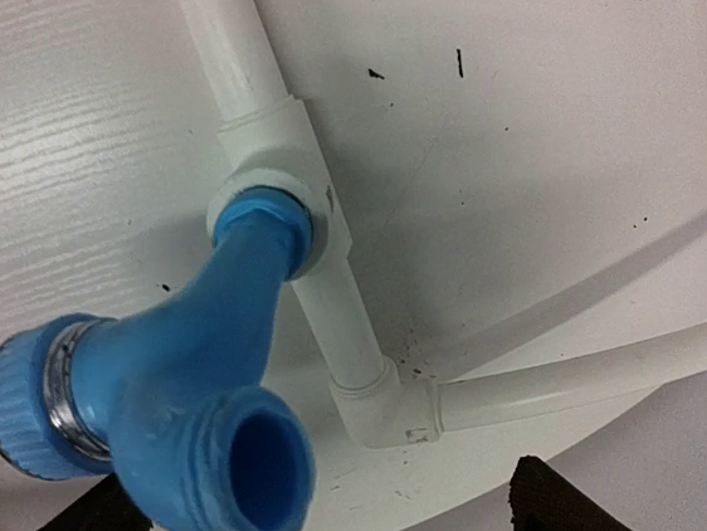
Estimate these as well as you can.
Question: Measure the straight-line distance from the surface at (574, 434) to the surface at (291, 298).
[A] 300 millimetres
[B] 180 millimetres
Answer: A

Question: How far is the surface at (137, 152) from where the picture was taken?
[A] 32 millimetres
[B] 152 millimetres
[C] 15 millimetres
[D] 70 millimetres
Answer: B

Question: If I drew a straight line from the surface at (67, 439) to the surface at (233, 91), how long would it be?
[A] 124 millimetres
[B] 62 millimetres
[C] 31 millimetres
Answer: A

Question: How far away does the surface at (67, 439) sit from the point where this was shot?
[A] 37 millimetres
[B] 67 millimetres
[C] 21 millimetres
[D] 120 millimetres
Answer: B

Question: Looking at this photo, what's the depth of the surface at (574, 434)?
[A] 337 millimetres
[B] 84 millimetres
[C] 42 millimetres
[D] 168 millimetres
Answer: A

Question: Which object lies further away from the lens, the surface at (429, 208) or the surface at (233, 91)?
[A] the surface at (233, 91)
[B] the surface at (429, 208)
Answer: B

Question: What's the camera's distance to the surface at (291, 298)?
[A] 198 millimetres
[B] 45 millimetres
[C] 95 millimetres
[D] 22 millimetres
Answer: A

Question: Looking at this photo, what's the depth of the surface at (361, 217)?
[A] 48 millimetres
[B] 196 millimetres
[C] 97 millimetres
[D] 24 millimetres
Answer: B

